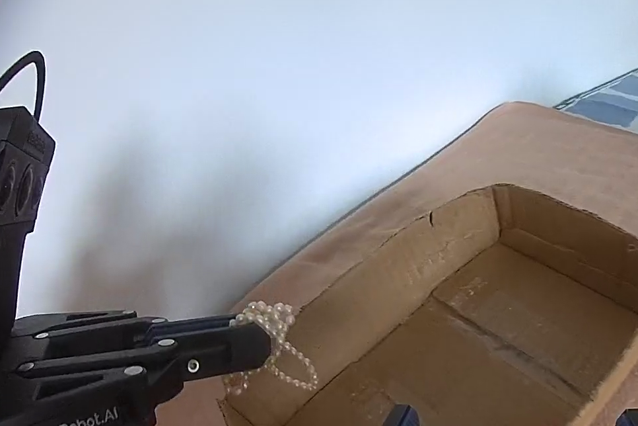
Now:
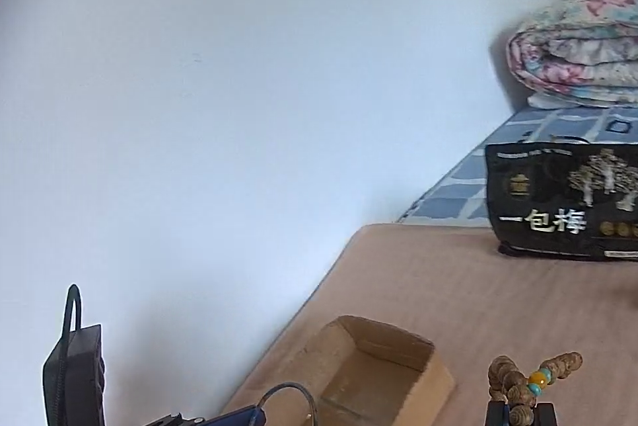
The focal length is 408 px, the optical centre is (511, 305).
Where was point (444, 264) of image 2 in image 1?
[626, 170]
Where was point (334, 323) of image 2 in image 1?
[483, 192]
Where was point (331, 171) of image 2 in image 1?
[490, 24]
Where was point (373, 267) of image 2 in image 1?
[520, 148]
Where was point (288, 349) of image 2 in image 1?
[381, 219]
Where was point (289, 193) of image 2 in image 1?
[436, 27]
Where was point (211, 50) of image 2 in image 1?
out of view
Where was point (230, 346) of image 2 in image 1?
[296, 197]
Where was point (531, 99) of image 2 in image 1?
out of view
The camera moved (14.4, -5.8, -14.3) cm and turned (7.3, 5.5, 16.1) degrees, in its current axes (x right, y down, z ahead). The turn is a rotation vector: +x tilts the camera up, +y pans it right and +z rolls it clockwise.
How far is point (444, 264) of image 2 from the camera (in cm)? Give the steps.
Same point in image 1: (626, 170)
Lens distortion: too large to triangulate
Estimated depth ≈ 58.7 cm
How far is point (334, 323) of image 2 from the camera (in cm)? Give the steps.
Same point in image 1: (483, 192)
Lens distortion: too large to triangulate
Estimated depth ≈ 45.9 cm
